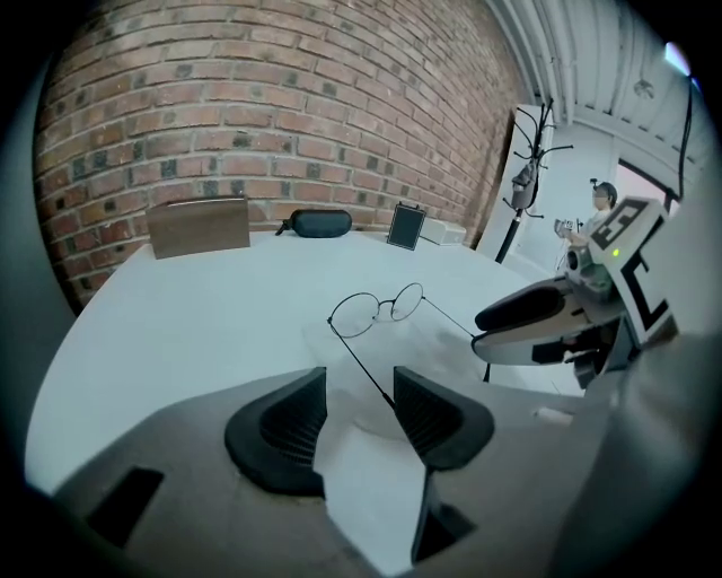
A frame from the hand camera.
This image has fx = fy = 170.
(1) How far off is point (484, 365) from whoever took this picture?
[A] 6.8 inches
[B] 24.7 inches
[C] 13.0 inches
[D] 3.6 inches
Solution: [A]
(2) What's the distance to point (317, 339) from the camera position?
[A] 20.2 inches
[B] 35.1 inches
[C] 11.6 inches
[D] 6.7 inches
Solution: [D]
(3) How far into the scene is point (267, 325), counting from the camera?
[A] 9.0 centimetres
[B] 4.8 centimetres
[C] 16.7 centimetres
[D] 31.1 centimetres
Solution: [C]
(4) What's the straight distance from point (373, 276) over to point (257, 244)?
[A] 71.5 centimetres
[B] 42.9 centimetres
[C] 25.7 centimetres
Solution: [C]
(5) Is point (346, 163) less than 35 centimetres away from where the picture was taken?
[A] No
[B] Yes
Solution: [A]
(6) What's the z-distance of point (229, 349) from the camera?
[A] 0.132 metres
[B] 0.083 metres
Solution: [A]
